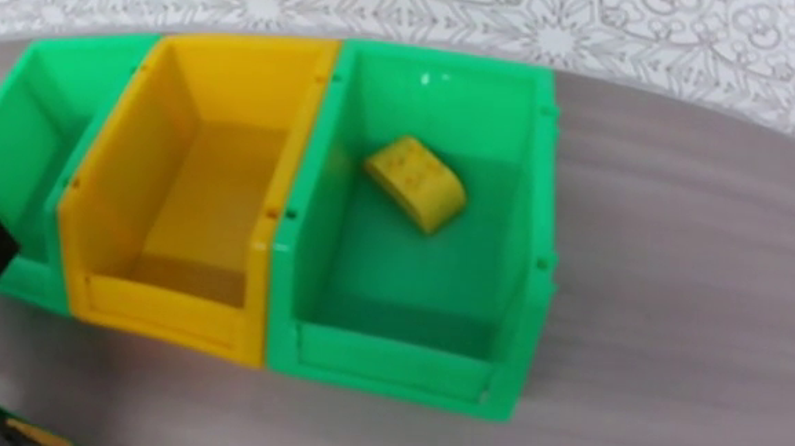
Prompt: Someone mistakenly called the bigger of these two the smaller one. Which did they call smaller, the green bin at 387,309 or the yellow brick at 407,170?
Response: the green bin

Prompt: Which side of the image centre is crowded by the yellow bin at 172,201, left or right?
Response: left

